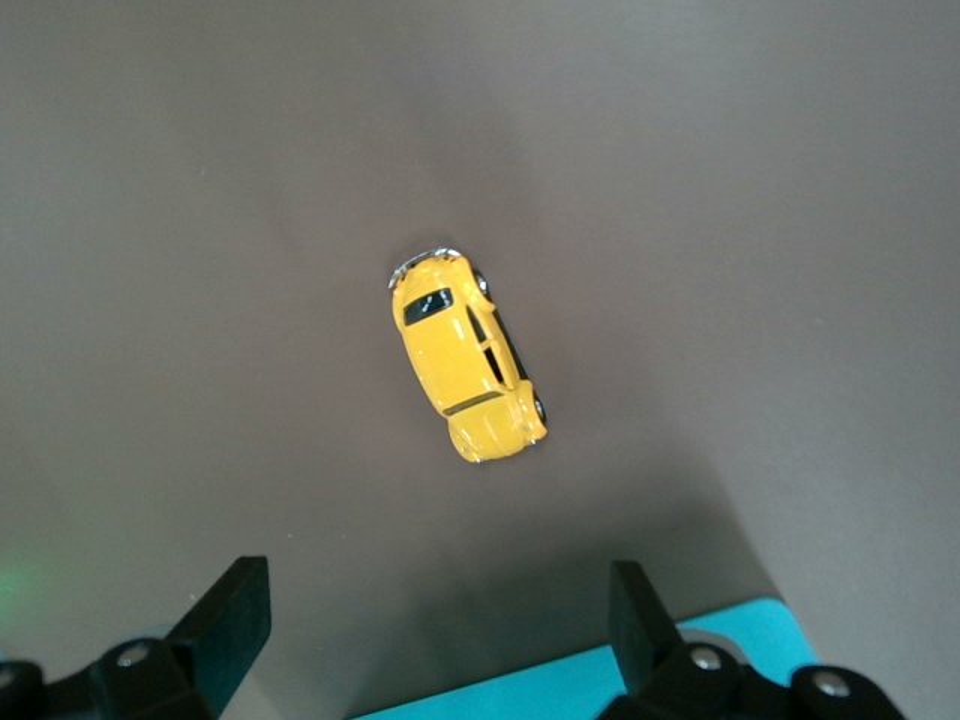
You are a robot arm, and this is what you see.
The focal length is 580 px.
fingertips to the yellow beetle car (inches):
4.5
